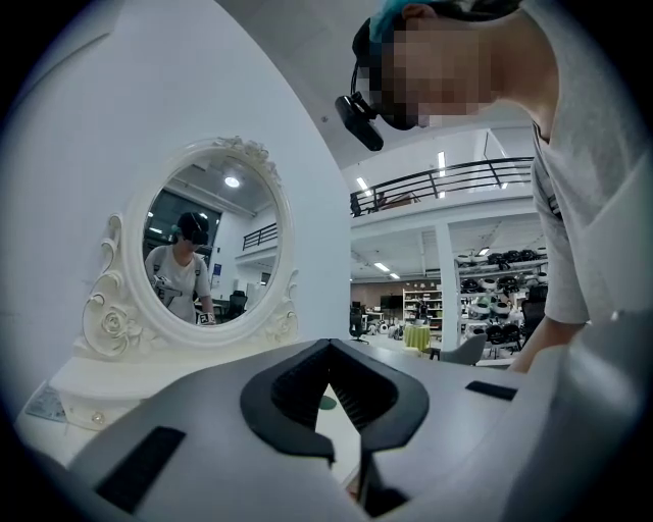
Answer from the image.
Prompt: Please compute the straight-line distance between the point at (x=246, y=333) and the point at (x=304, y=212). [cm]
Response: About 56.2 centimeters

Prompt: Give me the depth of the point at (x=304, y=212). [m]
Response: About 0.709 meters

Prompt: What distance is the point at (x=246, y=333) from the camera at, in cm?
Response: About 41.3 centimeters

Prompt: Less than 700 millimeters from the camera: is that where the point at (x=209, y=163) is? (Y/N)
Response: Y

